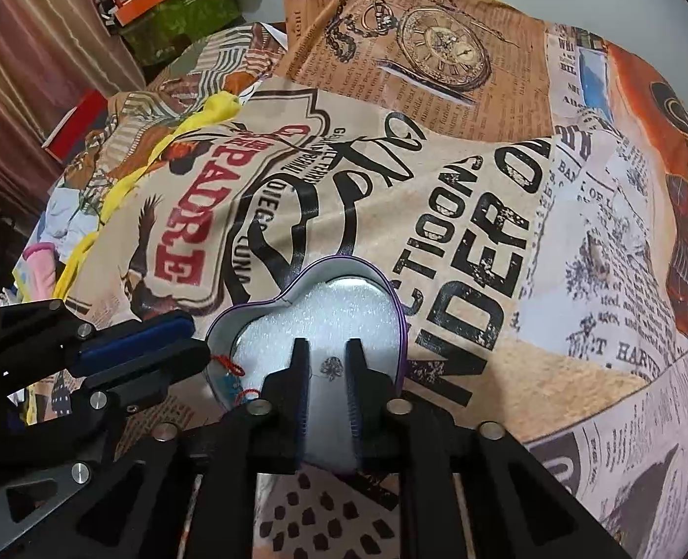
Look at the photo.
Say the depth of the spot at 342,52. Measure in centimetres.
~28.5cm.
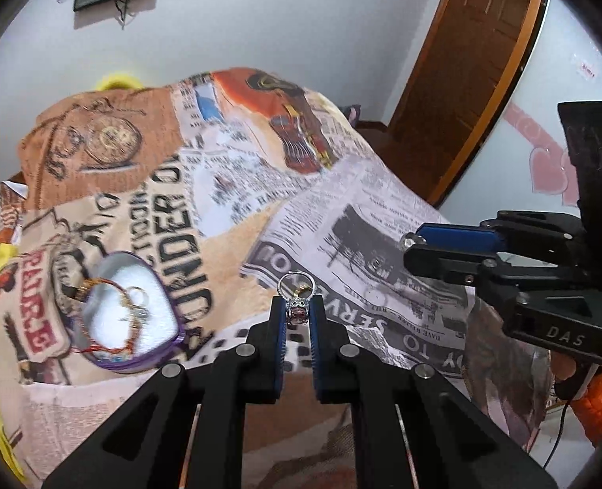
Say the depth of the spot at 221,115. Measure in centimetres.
~48.6cm.
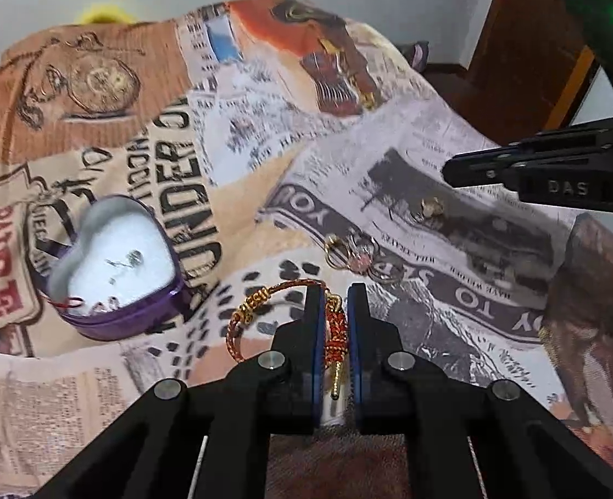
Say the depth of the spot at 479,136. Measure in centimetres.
~33.3cm.
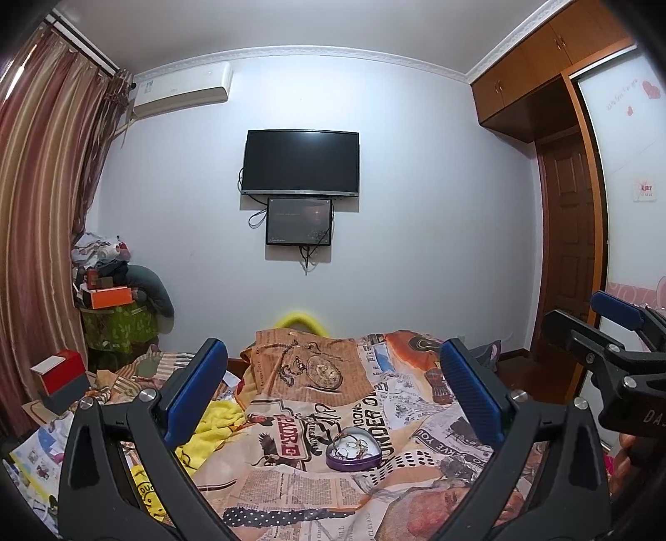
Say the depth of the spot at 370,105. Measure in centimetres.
~156.0cm.
